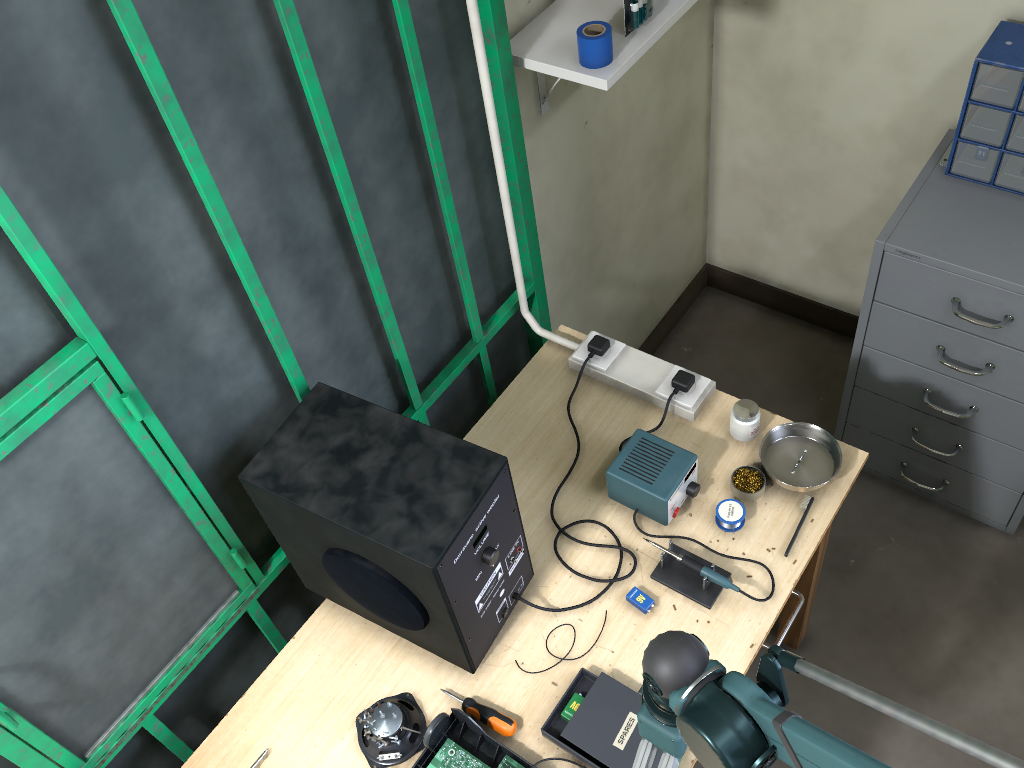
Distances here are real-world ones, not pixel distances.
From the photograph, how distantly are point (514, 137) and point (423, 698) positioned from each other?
1045mm

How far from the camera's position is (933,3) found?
2.13 m

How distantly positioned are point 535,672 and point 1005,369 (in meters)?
1.28

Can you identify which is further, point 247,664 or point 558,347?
point 558,347

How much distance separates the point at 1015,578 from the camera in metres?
2.41

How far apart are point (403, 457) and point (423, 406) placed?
456mm

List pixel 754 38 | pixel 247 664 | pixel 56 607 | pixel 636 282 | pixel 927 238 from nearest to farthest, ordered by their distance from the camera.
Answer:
pixel 56 607
pixel 247 664
pixel 927 238
pixel 754 38
pixel 636 282

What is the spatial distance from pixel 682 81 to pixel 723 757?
6.118 ft

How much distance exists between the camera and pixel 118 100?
46.28 inches

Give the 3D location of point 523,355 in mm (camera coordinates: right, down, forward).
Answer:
(28, -69, 2319)

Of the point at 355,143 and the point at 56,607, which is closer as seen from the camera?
the point at 56,607

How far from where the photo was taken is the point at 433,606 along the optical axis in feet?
4.82

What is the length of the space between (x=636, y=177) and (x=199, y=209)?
4.583 feet

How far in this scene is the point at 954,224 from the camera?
6.853ft

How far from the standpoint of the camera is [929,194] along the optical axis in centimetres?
216.0

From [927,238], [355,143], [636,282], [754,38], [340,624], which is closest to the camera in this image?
[355,143]

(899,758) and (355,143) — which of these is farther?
(899,758)

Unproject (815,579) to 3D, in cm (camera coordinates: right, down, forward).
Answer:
(67.6, 43.6, 212.4)

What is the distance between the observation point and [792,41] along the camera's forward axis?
2404 millimetres

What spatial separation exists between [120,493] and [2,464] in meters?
0.20

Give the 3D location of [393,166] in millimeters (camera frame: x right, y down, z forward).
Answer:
(-205, -377, 1651)

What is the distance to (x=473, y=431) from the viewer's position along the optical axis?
1.97m

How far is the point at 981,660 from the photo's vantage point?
2.29 metres
